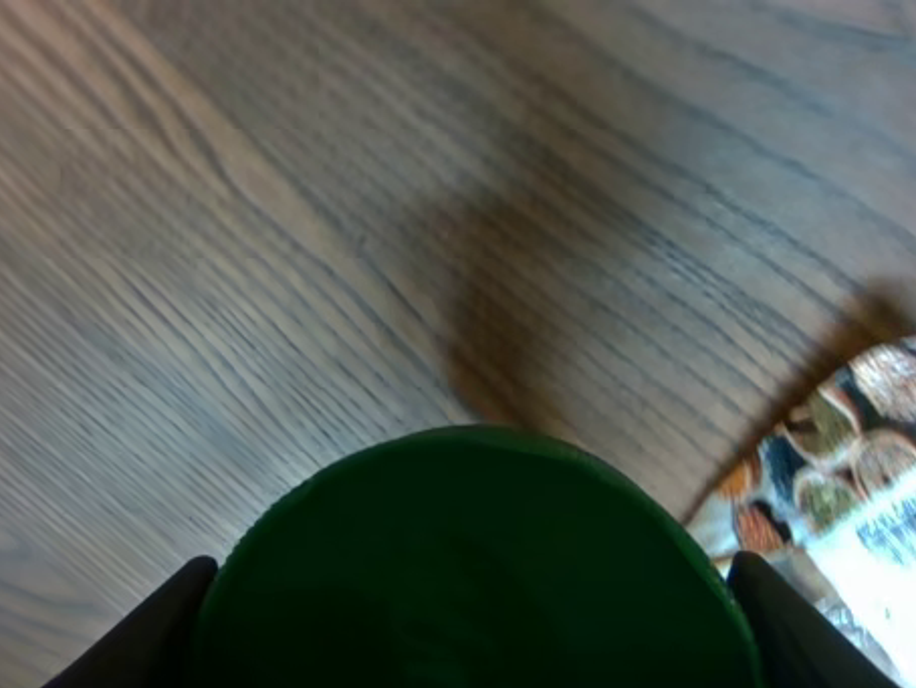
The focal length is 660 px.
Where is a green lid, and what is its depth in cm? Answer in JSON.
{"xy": [469, 586], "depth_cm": 7.3}
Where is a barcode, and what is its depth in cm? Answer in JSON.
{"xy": [906, 533], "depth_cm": 14.6}
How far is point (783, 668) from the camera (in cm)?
6.8
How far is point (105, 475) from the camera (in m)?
0.210
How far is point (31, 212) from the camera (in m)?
0.183
